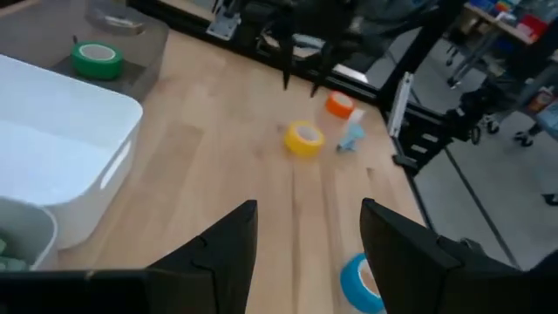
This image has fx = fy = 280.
To crop the blue tape roll seen at (x=364, y=300) out of this picture while leaving the green tape roll seen at (x=96, y=58) in, which edge, right or left, should the crop come from?
right
If the robot finishes with the green tape roll seen at (x=96, y=58) and moves on to the blue tape roll seen at (x=364, y=300), is its sideways motion in the image to the right or left?
right
